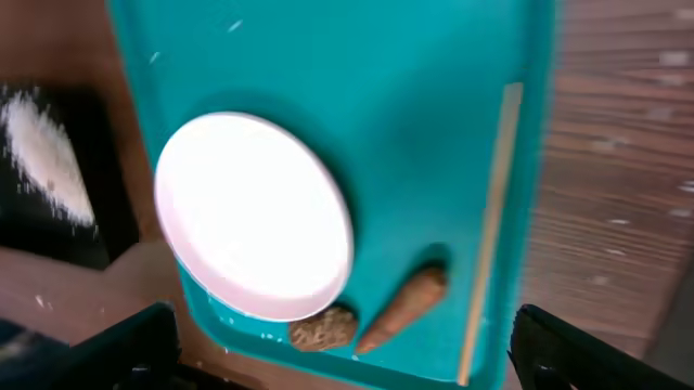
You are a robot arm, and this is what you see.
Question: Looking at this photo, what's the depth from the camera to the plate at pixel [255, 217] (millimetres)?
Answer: 306

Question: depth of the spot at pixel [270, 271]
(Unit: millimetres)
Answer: 323

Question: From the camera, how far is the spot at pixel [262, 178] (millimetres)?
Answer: 288

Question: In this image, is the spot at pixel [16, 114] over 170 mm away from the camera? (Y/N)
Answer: Y

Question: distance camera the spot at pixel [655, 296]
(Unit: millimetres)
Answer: 220

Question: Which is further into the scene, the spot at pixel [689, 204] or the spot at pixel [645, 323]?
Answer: spot at pixel [645, 323]

